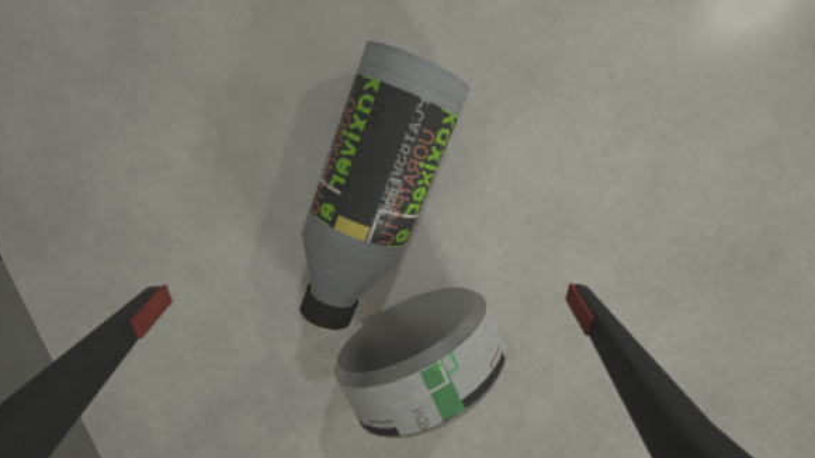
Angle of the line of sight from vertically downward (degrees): 13
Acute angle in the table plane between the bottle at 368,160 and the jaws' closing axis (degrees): 68
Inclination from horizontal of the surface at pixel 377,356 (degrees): 90
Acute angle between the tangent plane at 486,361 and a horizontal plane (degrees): 54
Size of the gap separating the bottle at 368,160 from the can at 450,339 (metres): 0.006
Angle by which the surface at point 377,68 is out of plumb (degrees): 60
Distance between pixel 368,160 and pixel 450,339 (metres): 0.086
